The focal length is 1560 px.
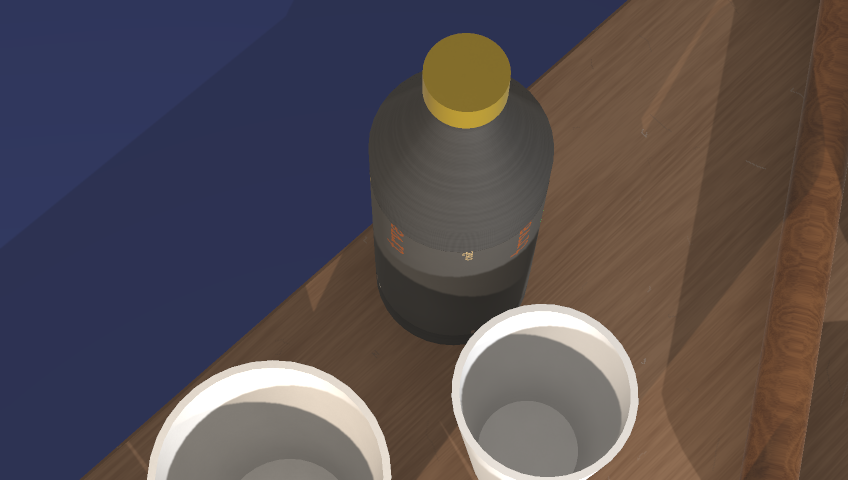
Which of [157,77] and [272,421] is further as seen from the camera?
[157,77]

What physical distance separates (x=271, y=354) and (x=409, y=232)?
141mm

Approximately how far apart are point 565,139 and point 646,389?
127mm

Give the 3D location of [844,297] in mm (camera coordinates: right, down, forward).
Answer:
(193, 26, 716)

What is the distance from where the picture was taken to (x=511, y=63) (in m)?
1.499

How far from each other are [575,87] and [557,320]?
17.5 cm

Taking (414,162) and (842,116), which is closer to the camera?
(414,162)

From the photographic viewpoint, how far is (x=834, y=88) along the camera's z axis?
0.726 metres

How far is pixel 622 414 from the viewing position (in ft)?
1.990

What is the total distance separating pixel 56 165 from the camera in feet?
4.783

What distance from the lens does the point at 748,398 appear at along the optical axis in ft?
2.293

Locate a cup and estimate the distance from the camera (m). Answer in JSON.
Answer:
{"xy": [543, 395], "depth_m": 0.685}

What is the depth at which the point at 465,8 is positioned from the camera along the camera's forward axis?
152.0 cm

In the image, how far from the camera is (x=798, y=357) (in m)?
0.679

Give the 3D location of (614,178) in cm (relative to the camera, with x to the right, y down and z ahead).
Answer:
(9.0, -2.9, 73.6)

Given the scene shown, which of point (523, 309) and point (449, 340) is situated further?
point (449, 340)

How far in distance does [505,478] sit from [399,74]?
934mm

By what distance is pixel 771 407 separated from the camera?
67.3 centimetres
